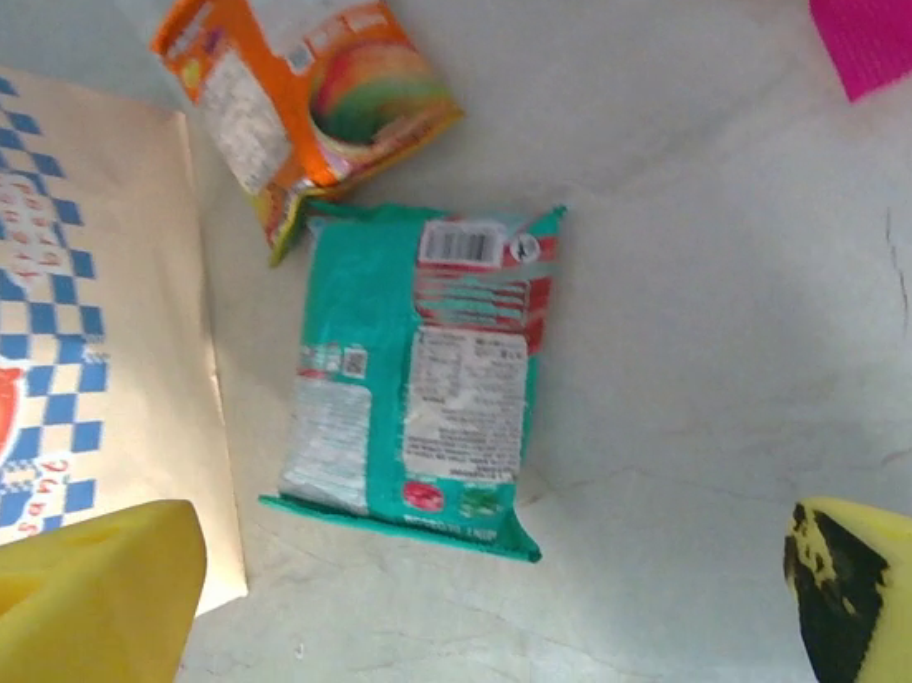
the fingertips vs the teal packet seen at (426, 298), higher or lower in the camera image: lower
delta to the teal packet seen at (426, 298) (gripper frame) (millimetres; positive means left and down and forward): (25, 48, 167)
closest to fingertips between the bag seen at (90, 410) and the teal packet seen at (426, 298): teal packet
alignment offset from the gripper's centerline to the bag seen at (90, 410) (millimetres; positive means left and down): (155, 81)
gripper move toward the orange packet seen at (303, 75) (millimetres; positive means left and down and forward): (82, -30, 233)
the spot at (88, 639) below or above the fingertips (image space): below
